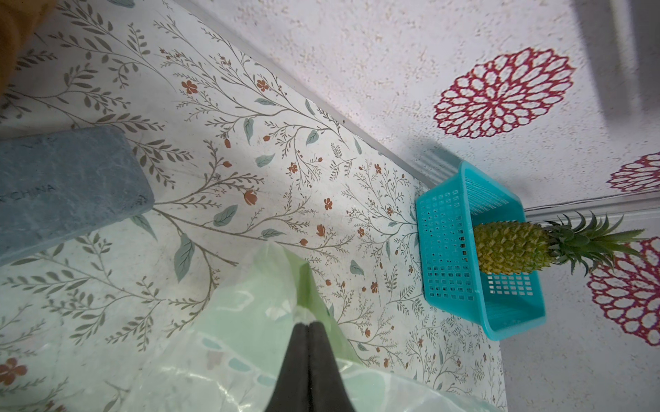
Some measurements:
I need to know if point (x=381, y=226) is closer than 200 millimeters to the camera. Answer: nope
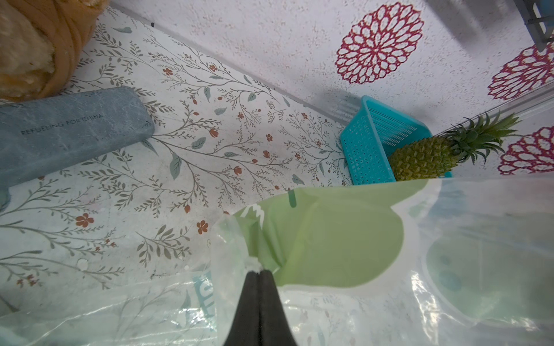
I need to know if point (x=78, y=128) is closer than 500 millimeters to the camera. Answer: yep
